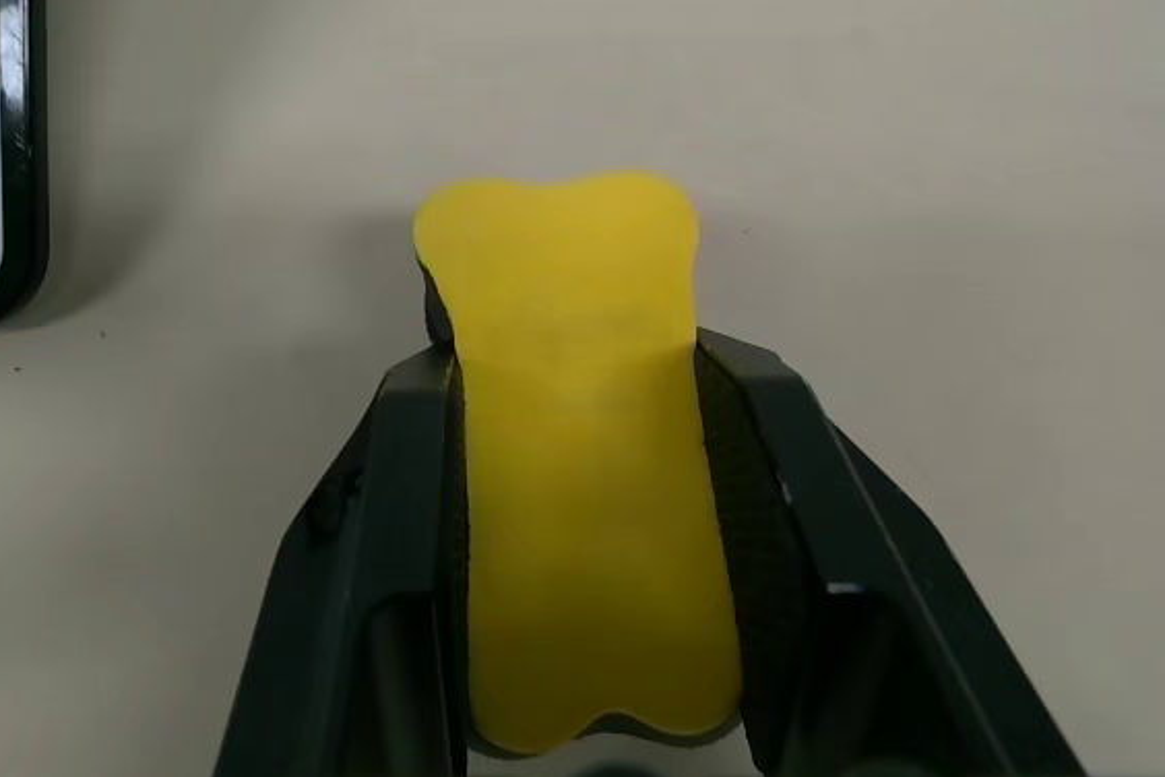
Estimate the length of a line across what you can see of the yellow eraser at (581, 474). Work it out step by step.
Real span ≈ 6.0 cm
Edges: (551, 184), (607, 718)
Span in the image = √((607 - 551)² + (718 - 184)²) = 537 px
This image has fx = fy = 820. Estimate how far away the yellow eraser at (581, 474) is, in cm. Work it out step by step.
Distance = focal length × real span / span in the image = 820 × 6.0 / 537 = 9.2 cm
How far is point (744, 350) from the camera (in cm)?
8.8
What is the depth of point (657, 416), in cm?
8.6
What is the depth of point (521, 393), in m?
0.09
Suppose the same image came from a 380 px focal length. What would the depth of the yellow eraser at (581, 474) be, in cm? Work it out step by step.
Distance = focal length × real span / span in the image = 380 × 6.0 / 537 = 4.2 cm
